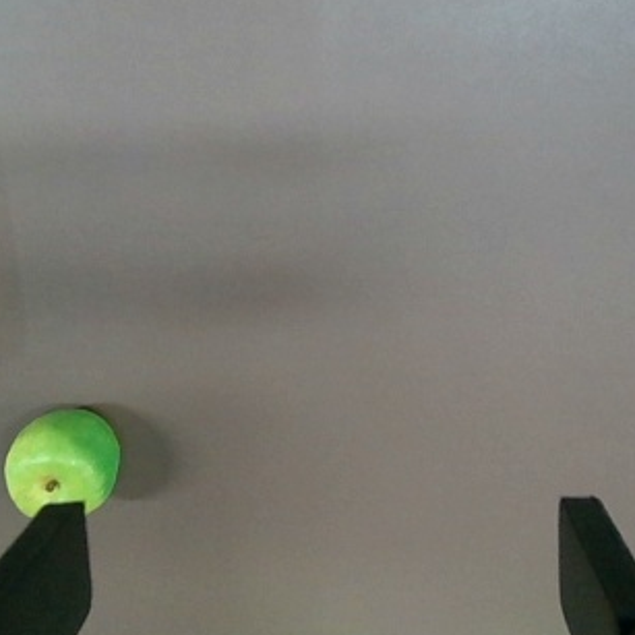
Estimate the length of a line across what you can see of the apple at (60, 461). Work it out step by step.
Actual size ≈ 8.1 cm
Edge pixels: (6, 465), (121, 457)
Size in pixels = √((121 − 6)² + (465 − 457)²) = 115 px
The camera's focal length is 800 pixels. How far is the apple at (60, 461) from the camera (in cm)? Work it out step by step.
Distance from the camera = focal length × actual size / size in pixels = 800 × 8.1 / 115 = 56.3 cm
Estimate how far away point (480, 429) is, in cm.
62.8
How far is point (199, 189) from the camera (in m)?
0.60
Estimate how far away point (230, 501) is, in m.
0.65
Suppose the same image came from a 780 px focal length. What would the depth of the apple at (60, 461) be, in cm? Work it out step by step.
Distance from the camera = focal length × actual size / size in pixels = 780 × 8.1 / 115 = 54.9 cm
